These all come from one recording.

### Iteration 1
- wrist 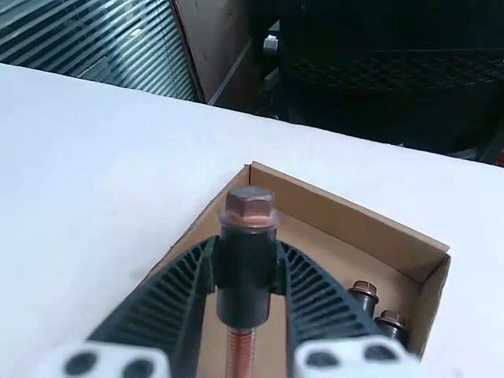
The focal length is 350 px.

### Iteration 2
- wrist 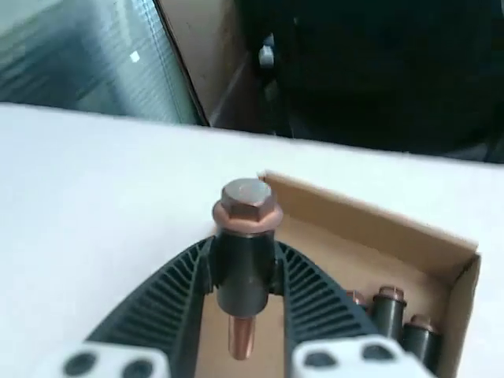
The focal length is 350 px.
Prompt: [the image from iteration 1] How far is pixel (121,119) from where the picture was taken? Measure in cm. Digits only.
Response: 41.8

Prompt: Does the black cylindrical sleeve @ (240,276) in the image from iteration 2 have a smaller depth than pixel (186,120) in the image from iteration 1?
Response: yes

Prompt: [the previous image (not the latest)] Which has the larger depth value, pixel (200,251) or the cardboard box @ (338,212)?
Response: cardboard box @ (338,212)

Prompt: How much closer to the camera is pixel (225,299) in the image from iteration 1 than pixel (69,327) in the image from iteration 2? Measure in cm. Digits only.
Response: 14.4

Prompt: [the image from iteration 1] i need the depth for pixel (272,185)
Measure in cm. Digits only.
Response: 30.8

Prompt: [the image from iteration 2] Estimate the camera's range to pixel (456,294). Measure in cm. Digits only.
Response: 23.3

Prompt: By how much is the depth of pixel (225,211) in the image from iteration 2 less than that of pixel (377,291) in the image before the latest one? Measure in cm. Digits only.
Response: 15.3

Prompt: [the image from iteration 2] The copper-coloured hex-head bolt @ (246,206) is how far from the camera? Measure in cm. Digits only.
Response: 11.3

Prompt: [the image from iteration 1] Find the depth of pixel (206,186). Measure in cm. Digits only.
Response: 34.9

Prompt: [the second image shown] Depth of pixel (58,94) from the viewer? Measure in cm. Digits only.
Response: 85.0

